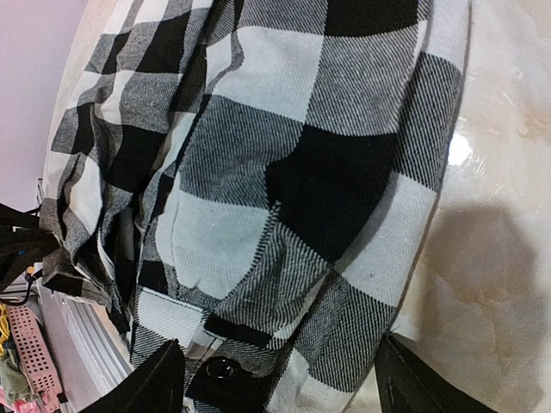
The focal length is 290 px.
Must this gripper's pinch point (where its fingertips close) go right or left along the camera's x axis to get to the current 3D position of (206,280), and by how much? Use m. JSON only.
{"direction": "left", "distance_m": 0.026}

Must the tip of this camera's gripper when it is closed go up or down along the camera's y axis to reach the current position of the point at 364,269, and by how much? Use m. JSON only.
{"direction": "up", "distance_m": 0.033}

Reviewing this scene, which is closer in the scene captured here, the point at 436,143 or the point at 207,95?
the point at 436,143

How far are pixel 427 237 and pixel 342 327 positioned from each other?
41 mm

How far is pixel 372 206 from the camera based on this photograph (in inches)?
2.99

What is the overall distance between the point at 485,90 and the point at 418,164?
0.039 metres

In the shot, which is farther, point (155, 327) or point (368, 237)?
point (155, 327)

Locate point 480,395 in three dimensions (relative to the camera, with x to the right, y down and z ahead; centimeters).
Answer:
(7.2, 6.8, 7.1)

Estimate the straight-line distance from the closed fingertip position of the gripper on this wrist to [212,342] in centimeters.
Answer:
2.5

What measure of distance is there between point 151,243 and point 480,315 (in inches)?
5.15

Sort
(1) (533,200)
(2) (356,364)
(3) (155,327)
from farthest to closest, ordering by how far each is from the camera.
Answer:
(3) (155,327) → (2) (356,364) → (1) (533,200)

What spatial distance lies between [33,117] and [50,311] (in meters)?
0.414

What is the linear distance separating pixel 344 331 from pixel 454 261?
0.043 metres

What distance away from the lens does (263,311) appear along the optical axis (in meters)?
0.090

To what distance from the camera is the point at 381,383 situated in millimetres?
85

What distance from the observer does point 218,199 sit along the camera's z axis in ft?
0.306

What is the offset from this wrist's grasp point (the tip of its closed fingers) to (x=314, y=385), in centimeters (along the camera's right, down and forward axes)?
(1.3, 1.4, 0.1)

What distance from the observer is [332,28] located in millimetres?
89

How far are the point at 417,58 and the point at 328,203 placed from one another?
0.051 m

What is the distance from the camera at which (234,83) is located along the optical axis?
0.101 metres

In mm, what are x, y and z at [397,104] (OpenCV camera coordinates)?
(34, -29, 76)

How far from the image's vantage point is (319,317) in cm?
9.4

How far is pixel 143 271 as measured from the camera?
12.3 cm

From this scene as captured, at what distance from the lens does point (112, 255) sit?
0.157 meters

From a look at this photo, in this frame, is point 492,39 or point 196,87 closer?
point 492,39

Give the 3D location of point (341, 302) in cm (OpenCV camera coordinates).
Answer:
(2.0, 3.1, 8.9)

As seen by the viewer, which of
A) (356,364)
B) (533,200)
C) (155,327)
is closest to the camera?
(533,200)
